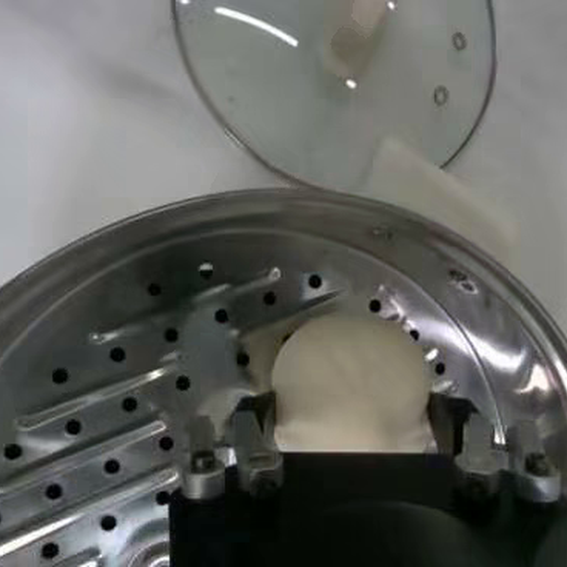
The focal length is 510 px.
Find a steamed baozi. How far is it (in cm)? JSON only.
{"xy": [347, 385], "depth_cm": 22.8}
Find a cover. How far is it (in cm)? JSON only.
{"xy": [332, 70], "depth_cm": 41.1}
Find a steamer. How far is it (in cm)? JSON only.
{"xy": [77, 385], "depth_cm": 21.8}
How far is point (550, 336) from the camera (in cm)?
21.6
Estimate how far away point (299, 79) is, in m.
0.40
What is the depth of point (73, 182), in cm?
35.4
